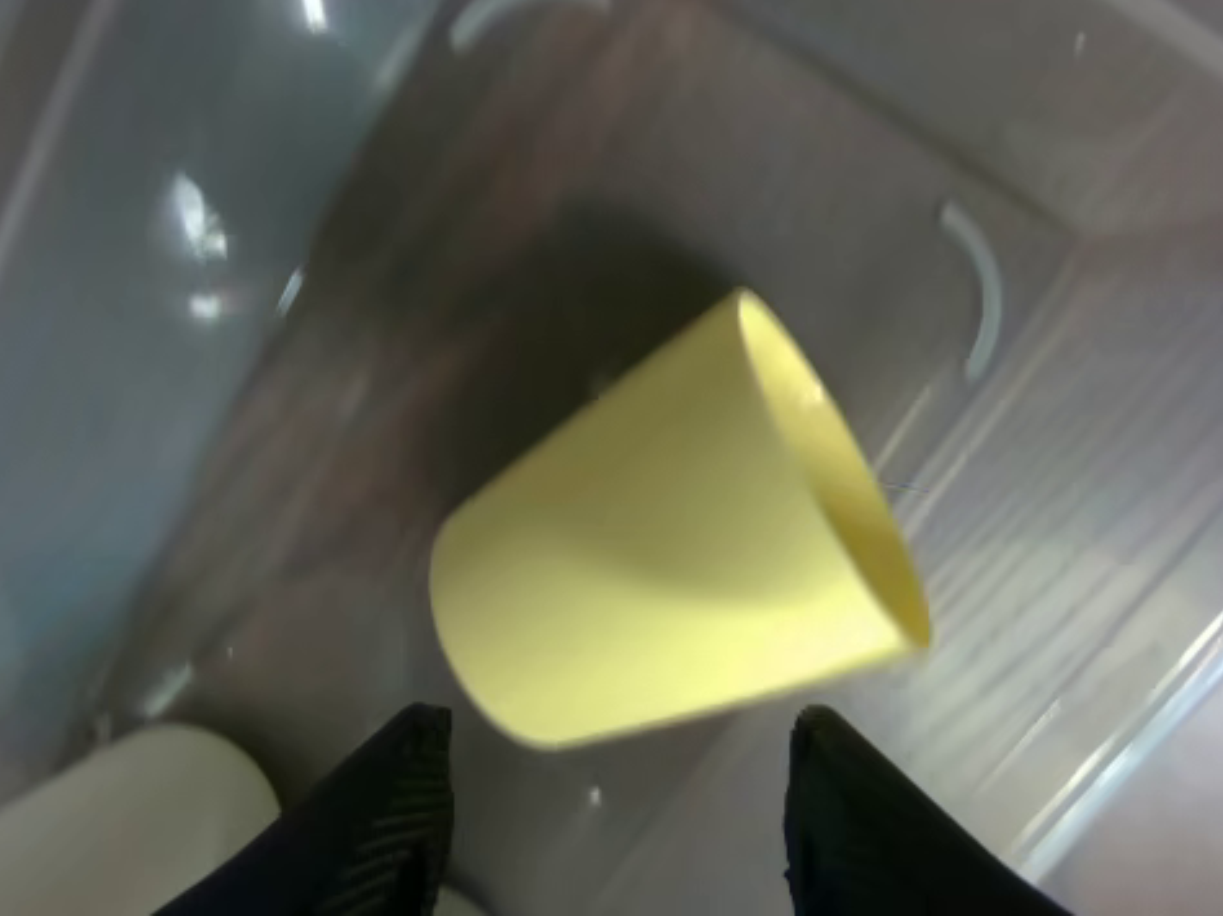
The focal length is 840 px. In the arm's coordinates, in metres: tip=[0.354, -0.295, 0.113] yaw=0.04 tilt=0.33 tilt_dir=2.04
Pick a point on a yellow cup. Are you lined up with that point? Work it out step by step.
Yellow cup: at (677, 579)
Going straight down, the gripper lands at: (638, 607)
Error right in the picture ~ 0.007 m
Error up in the picture ~ 0.006 m
Picture right, in the arm's axes = (cos(yaw), sin(yaw)) = (cos(0.04), sin(0.04)) = (0.999, 0.040)
Picture up, in the arm's axes = (-sin(yaw), cos(yaw)) = (-0.040, 0.999)
Move = error right * picture right + error up * picture up = 0.007 * (0.999, 0.040) + 0.006 * (-0.040, 0.999) = (0.007, 0.006) m
Goal = tip + move = (0.354, -0.295) + (0.007, 0.006) = (0.361, -0.289) m
Length of the move = sqrt(0.007**2 + 0.006**2) = 0.009 m
Lined up (within 0.02 m)? 0.009 < 0.02, so yes
